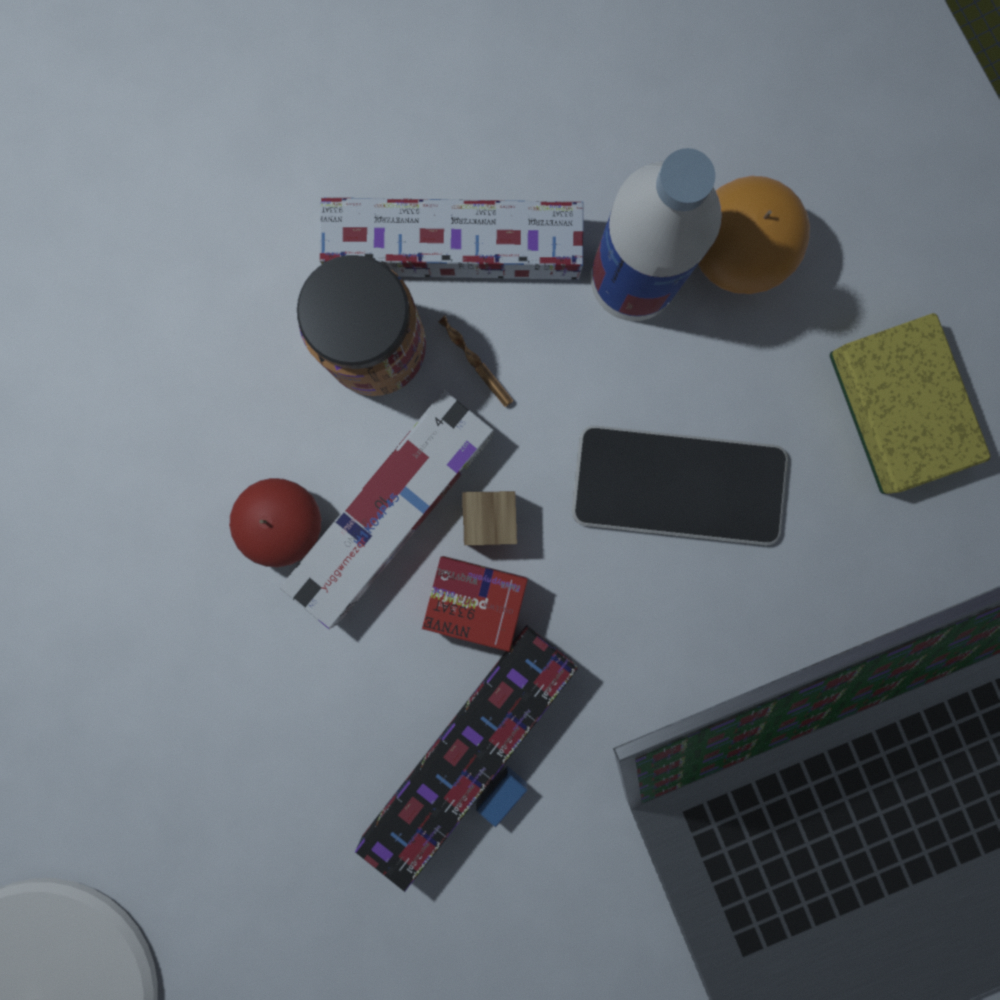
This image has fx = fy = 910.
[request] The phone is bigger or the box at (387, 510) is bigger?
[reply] box
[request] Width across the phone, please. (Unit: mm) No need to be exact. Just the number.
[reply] 75
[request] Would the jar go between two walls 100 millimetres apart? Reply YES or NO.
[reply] YES.
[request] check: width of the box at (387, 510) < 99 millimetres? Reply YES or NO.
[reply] YES.
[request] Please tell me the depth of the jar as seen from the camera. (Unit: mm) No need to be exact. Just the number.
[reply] 572
